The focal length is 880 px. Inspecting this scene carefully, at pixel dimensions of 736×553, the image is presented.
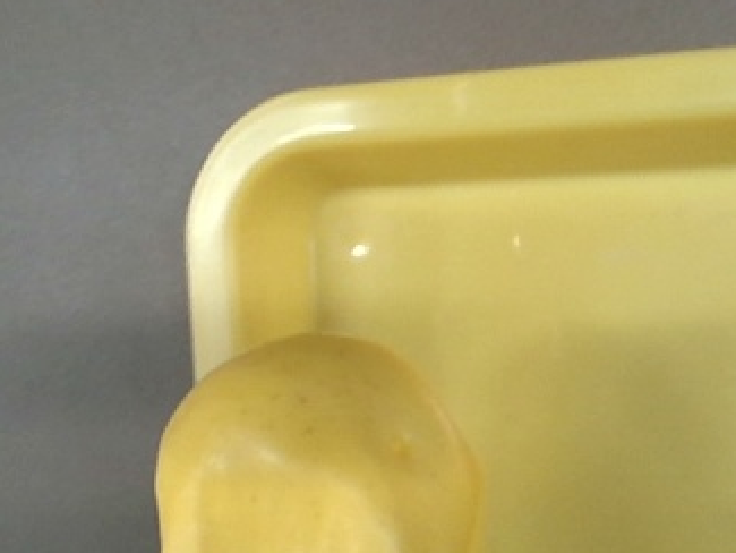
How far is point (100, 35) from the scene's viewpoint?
275mm

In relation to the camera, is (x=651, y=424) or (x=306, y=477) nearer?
(x=306, y=477)

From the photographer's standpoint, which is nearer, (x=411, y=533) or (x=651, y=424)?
(x=411, y=533)

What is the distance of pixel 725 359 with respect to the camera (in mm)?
220

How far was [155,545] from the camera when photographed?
0.915ft

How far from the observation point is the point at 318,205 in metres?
0.25

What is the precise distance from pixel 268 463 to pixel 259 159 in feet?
0.42

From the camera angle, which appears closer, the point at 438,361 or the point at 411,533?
the point at 411,533

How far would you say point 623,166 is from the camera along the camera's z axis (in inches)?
8.79

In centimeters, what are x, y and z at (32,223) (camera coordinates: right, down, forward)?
(-11.0, -1.7, 28.8)

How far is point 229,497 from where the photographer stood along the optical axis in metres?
0.12

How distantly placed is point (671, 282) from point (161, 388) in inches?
6.09

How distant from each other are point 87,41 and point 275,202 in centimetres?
8.6

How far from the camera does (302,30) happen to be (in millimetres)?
253

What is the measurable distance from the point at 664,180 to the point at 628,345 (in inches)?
1.69

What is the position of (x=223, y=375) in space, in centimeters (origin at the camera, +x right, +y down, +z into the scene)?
(-2.3, 1.6, 13.7)

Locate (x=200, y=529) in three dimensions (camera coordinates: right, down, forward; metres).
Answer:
(-0.025, 0.037, 0.126)

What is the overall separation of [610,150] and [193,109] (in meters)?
0.12

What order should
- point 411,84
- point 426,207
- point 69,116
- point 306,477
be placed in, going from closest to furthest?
point 306,477 < point 411,84 < point 426,207 < point 69,116

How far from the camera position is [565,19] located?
0.23 metres

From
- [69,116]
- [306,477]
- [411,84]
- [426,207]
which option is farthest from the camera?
[69,116]

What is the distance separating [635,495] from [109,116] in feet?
0.63

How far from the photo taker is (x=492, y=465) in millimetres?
241
